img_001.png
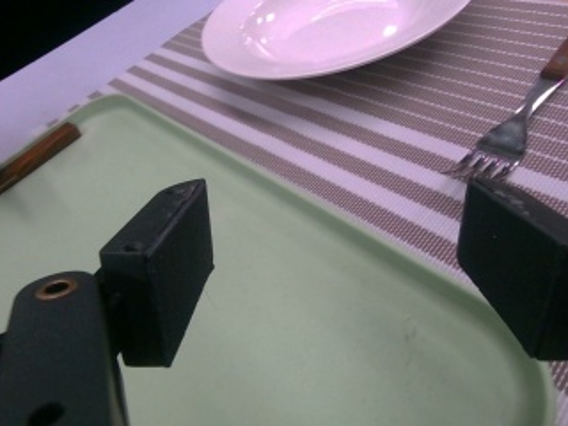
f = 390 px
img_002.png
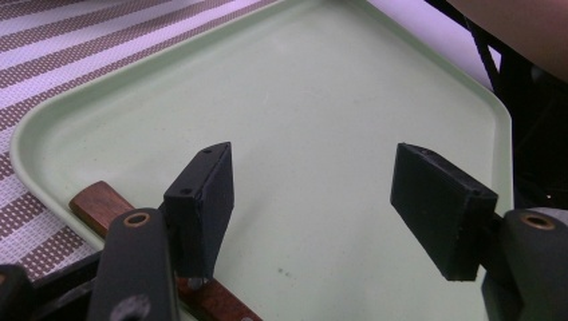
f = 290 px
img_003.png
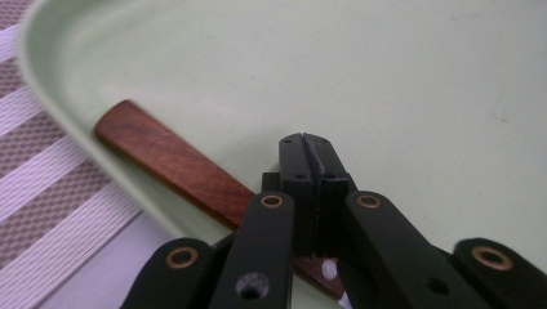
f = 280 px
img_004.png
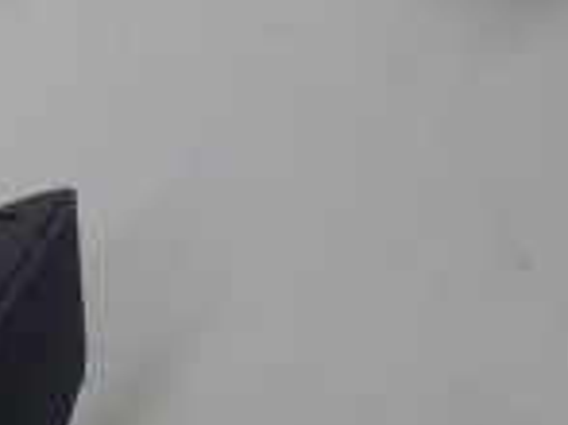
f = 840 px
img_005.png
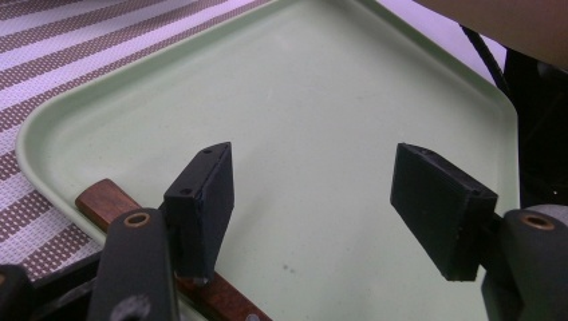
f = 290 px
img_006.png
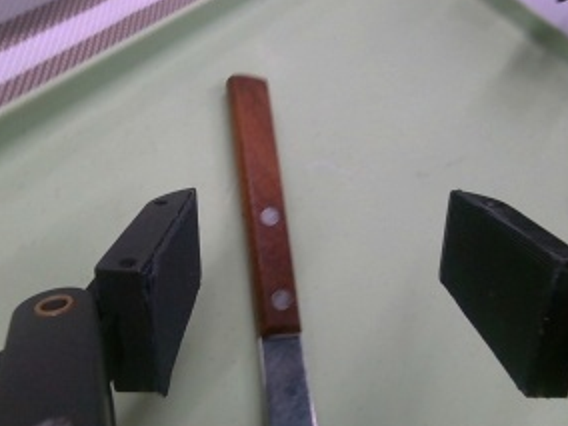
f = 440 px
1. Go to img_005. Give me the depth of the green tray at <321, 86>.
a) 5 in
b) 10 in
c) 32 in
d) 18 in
b
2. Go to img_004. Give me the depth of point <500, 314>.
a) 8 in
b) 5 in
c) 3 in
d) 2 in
a
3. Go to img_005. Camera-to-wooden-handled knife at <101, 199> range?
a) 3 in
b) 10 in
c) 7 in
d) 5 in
d
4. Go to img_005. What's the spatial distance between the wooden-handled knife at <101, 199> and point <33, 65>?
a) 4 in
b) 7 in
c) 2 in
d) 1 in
a
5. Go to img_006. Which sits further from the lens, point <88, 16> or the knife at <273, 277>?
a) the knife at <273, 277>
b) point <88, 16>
b
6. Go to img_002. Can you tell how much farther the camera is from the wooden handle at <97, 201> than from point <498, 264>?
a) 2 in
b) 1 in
a
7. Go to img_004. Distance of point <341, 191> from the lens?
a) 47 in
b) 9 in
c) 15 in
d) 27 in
b
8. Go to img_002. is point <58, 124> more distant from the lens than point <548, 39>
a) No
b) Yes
a
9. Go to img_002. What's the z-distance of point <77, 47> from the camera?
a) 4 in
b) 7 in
b
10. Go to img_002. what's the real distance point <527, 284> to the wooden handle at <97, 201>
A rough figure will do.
6 in
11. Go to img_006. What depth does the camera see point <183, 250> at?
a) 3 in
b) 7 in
a
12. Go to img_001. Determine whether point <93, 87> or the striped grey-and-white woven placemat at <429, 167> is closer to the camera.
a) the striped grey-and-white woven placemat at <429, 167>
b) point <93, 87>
a
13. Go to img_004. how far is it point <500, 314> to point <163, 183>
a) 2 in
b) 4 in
b
